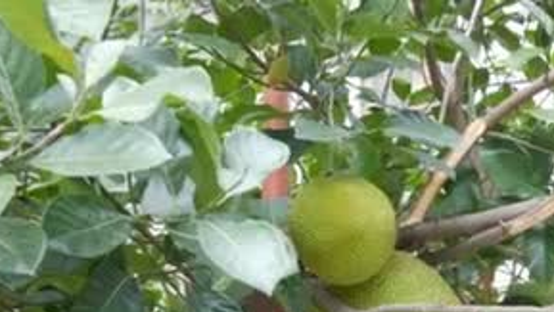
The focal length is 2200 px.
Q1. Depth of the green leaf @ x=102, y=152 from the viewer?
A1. 8.2 feet.

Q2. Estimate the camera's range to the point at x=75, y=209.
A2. 9.0 feet.

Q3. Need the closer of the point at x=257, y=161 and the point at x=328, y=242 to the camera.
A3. The point at x=257, y=161.

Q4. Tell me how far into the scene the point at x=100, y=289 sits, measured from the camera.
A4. 9.7 feet.

